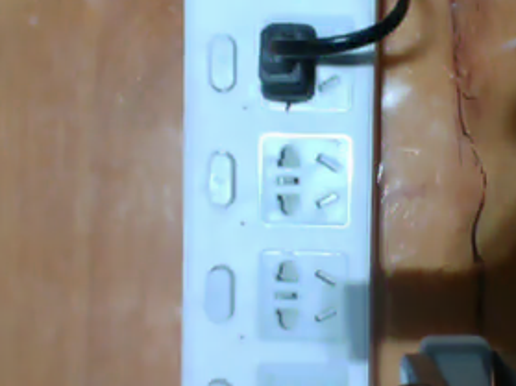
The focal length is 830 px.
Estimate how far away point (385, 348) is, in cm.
33.3
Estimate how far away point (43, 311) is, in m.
0.35
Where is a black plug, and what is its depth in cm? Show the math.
Position in the image: (285, 72)
Endpoints: (259, 63), (315, 63)
Size in the image = 315 - 259 = 56 px
True size ≈ 2.0 cm
Distance = focal length · true size / size in the image = 830 · 2.0 / 56 = 29.6 cm
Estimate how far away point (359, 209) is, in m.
0.30
